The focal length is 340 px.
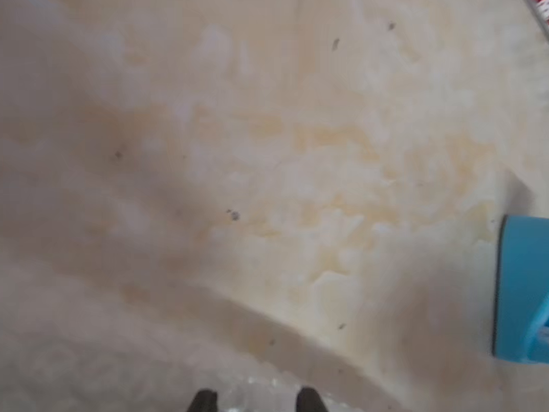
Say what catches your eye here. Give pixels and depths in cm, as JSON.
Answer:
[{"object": "blue tape dispenser", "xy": [539, 290], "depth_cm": 24.3}]

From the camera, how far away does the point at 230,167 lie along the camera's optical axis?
132mm

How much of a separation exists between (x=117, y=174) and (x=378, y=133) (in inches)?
5.29

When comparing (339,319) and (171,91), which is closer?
(171,91)

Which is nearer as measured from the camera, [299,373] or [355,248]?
[299,373]

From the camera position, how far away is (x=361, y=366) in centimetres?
17.3

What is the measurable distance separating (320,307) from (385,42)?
13.7 cm

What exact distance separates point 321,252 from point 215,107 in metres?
0.08

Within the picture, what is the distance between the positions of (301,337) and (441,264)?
4.67 inches

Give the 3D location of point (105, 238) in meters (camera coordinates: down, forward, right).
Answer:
(0.009, 0.103, -0.053)

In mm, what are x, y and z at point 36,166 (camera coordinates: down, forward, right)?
(-11, 93, -68)

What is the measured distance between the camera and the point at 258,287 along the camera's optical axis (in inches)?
5.40

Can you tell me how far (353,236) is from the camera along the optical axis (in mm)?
172

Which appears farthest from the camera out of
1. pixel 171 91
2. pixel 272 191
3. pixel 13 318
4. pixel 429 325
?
pixel 429 325

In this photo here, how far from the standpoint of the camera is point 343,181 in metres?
0.17

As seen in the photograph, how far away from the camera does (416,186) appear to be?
0.21 meters

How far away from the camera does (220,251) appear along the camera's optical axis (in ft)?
0.42

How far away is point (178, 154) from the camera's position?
11.9 cm
